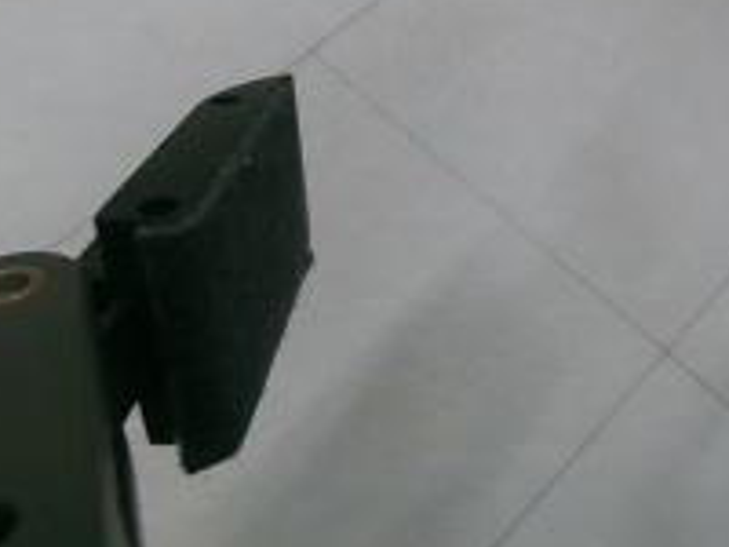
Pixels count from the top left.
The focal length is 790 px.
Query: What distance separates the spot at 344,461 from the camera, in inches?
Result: About 5.1in.
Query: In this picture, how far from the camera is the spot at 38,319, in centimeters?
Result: The spot at 38,319 sits about 7.0cm away.
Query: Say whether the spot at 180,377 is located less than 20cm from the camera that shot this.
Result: yep
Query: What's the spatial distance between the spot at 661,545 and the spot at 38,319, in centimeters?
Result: Just about 9.5cm.
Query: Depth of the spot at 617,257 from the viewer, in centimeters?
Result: Roughly 13.7cm.
